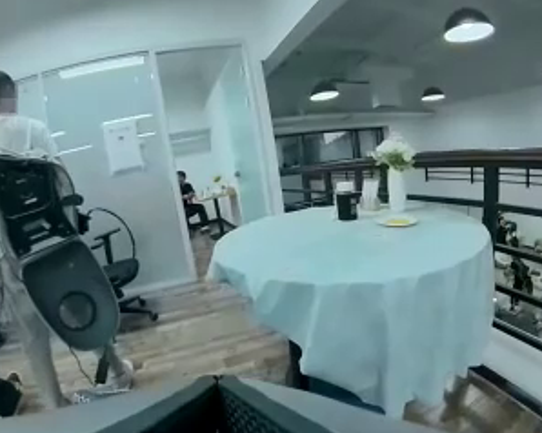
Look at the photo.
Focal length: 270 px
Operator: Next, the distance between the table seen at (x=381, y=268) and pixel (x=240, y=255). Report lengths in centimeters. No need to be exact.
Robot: ~42 cm
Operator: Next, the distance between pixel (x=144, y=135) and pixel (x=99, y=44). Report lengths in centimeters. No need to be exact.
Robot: ~101 cm
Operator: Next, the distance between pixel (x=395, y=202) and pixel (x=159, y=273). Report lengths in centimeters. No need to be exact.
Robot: ~221 cm
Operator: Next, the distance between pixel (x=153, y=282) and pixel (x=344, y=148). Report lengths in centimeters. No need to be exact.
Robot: ~484 cm
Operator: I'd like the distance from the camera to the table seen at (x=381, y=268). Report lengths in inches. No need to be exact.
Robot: ~25 in
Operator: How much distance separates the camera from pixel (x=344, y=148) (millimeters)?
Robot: ~5874 mm
